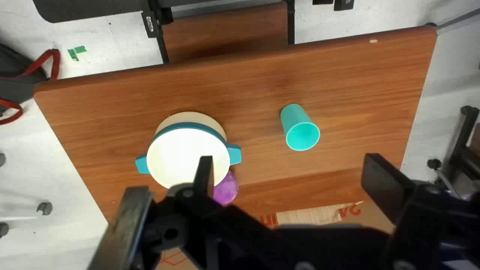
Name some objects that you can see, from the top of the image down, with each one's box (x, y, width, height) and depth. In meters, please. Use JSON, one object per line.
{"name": "black bag", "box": [0, 44, 47, 70], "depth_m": 1.036}
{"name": "teal cup", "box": [280, 104, 40, 47], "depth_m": 0.413}
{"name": "white pot", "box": [136, 112, 106, 76], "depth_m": 0.399}
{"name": "purple ball", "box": [213, 170, 25, 35], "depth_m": 0.465}
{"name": "cardboard box", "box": [157, 201, 237, 69], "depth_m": 0.586}

